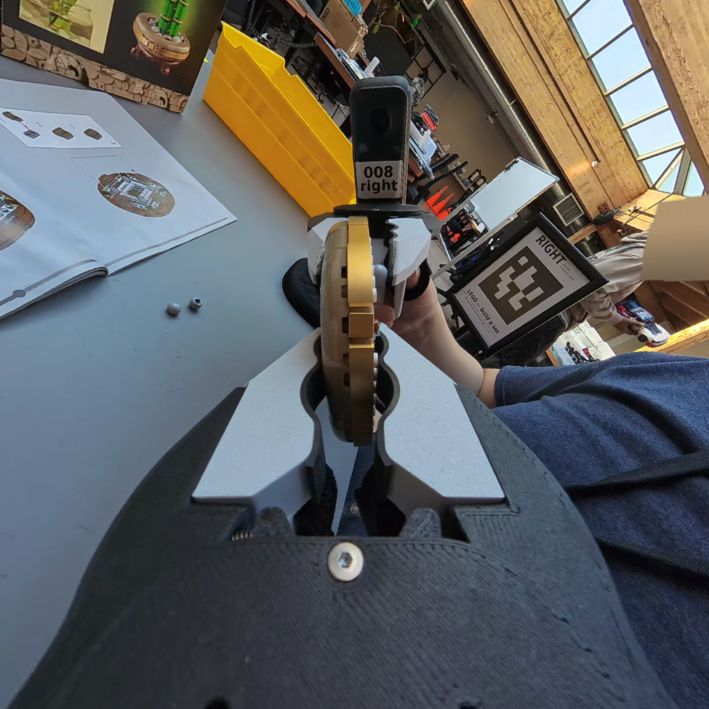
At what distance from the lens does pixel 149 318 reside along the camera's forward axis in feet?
0.763

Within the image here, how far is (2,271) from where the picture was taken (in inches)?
6.78

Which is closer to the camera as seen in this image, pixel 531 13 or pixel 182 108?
pixel 182 108

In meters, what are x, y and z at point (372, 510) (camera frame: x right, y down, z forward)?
(0.015, 0.132, 0.252)

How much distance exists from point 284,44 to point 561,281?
4535 millimetres

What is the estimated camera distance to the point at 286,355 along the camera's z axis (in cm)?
10.9

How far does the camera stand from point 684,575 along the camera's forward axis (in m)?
0.163

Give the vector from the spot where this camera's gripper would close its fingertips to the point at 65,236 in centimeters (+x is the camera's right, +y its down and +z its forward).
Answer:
(-20.3, -6.9, 5.7)

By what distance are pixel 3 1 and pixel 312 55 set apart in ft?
17.525

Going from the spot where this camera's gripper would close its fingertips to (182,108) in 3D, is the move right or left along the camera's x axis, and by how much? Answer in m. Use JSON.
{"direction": "left", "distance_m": 0.234}

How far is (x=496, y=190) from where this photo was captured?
2974 millimetres

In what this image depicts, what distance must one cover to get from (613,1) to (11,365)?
24.402 feet

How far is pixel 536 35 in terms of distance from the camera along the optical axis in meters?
4.916

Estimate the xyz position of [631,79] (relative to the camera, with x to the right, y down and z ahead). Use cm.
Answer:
(433.2, -430.3, 465.6)

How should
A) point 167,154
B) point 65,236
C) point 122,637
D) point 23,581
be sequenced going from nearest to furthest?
point 122,637 < point 23,581 < point 65,236 < point 167,154

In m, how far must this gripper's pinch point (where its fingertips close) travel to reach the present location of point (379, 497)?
0.169

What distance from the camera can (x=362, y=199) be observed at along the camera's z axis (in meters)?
0.268

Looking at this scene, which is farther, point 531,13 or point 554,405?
point 531,13

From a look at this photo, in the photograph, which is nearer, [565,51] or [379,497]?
[379,497]

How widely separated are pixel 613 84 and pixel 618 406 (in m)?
7.738

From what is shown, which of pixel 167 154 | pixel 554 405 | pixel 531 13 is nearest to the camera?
pixel 554 405

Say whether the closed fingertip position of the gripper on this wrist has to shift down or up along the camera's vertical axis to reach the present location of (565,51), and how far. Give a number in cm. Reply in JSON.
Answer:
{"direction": "up", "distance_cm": 501.6}

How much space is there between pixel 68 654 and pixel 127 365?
0.660ft

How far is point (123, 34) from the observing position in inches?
11.77

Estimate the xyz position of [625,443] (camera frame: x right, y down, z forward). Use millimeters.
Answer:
(213, 70, 233)

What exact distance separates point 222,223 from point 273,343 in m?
0.166

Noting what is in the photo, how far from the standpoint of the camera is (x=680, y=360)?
0.292m
